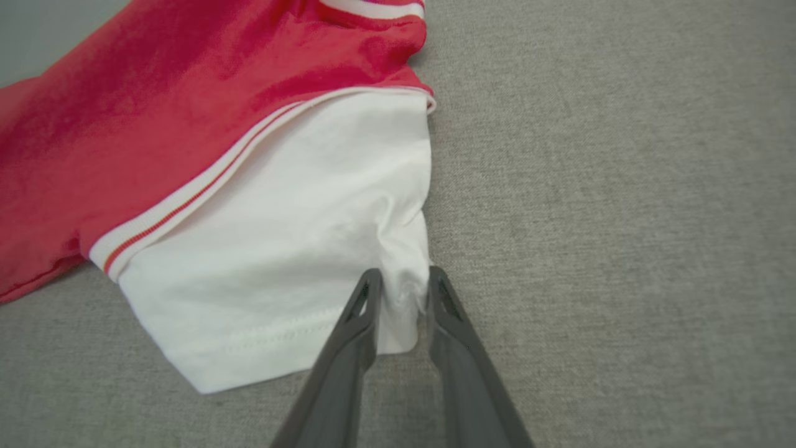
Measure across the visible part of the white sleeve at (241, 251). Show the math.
Actual size ≈ 11.2 cm
Edges: (117, 279), (422, 213)
Size in pixels = √((422 − 117)² + (279 − 213)²) = 312 px
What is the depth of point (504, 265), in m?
0.101
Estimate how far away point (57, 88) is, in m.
0.147
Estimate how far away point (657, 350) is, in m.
0.083
